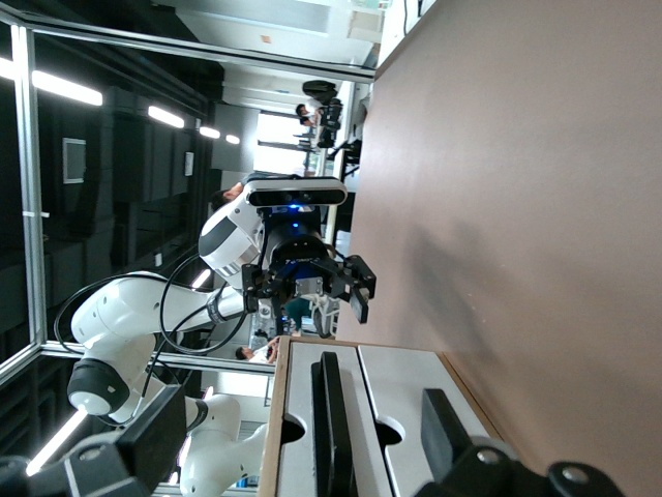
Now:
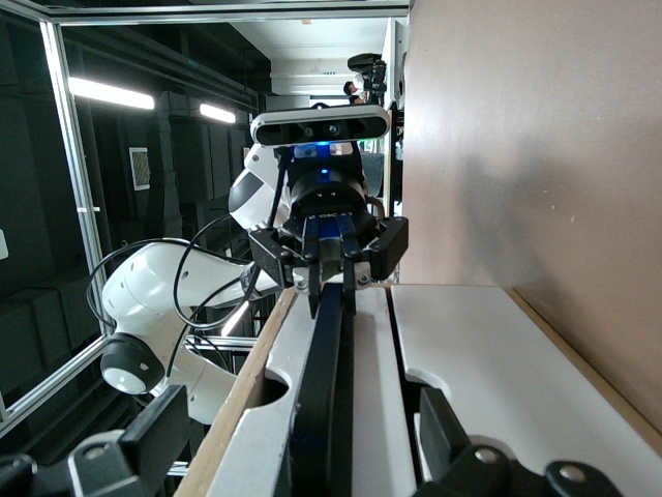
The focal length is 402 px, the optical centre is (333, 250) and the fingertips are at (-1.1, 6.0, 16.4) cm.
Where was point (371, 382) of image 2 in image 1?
[358, 426]
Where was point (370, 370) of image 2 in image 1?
[355, 417]
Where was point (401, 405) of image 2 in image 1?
[377, 443]
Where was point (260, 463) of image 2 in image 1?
[302, 479]
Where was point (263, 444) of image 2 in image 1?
[301, 467]
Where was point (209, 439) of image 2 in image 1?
[265, 464]
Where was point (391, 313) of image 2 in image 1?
[362, 371]
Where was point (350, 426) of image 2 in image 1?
[351, 456]
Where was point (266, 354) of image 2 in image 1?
[283, 400]
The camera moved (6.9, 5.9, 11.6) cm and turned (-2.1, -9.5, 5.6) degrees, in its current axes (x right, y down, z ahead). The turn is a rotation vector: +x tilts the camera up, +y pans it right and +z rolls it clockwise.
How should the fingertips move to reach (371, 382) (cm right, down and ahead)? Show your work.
In image 1: (358, 426)
Lens distortion: small
Corrected for the turn = (358, 426) rotated by (2.1, 9.5, -5.6) degrees = (442, 407)
Shift in x = 442 - 371 = 71 px
Pixels from centre = 442 - 333 = 109 px
Depth = (focal length × move right - pixels from centre × move ahead) / shift = (402 × 6.9 - 109 × 11.6) / 71 = (2773.8 - 1264.4) / 71 = 1509.4 / 71 = 21.3 cm
Right of the camera = (x - centre x) × depth / focal length = (371 - 333) × 21.3 / 402 = 2.0 cm
Down from the camera = (y - centre y) × depth / focal length = (382 - 250) × 21.3 / 402 = 7.0 cm
From the fingertips = (right, down, depth) - fingertips = (2.0, 7.0, 21.3) - (-1.1, 6.0, 16.4) = (3.1, 1.0, 4.9) cm
Between the fingers? no
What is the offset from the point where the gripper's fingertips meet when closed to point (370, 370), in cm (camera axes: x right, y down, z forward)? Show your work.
In image 1: (355, 417)
Lens distortion: small
Corrected for the turn = (355, 417) rotated by (2.1, 9.5, -5.6) degrees = (438, 398)
Shift in x = 438 - 370 = 68 px
Pixels from centre = 438 - 333 = 105 px
Depth = (focal length × move right - pixels from centre × move ahead) / shift = (402 × 6.9 - 105 × 11.6) / 68 = (2773.8 - 1218) / 68 = 1555.8 / 68 = 22.9 cm
Right of the camera = (x - centre x) × depth / focal length = (370 - 333) × 22.9 / 402 = 2.1 cm
Down from the camera = (y - centre y) × depth / focal length = (370 - 250) × 22.9 / 402 = 6.8 cm
From the fingertips = (right, down, depth) - fingertips = (2.1, 6.8, 22.9) - (-1.1, 6.0, 16.4) = (3.2, 0.8, 6.5) cm
Between the fingers? no
